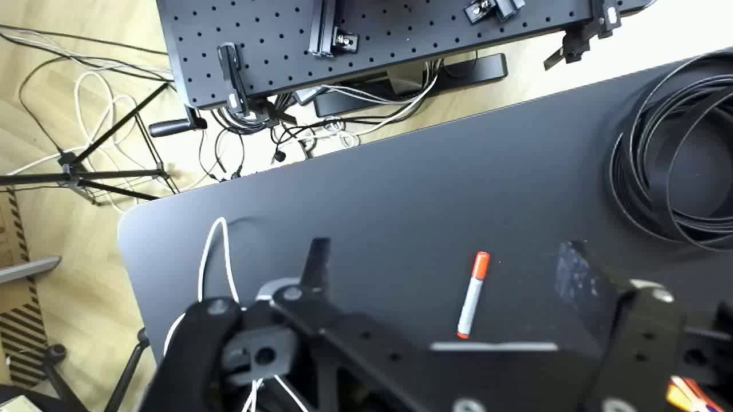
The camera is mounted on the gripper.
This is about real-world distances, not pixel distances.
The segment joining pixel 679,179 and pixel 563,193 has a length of 15.0 cm.
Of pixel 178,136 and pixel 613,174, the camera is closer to pixel 613,174.
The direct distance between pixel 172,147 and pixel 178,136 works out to 4.9 cm.
